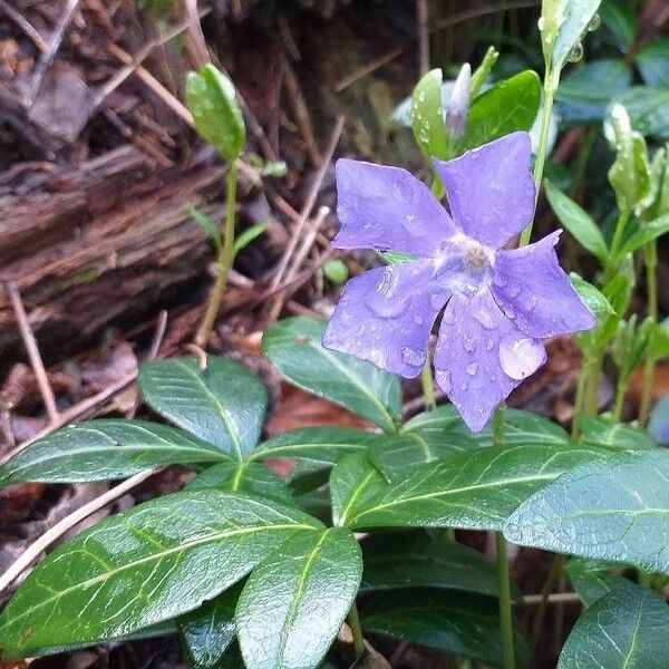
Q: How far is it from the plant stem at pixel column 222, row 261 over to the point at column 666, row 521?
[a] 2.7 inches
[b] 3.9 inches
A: b
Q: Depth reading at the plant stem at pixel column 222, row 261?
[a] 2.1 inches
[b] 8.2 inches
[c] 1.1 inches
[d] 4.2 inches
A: b
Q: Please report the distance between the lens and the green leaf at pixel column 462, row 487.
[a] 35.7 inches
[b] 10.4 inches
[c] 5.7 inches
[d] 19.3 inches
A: c
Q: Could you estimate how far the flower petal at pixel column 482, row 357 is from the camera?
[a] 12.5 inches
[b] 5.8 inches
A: b
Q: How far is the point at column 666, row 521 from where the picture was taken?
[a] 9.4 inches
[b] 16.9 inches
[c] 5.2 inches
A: c
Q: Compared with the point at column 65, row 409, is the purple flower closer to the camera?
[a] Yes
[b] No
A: a
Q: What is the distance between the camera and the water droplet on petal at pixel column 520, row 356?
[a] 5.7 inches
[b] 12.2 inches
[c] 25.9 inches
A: a
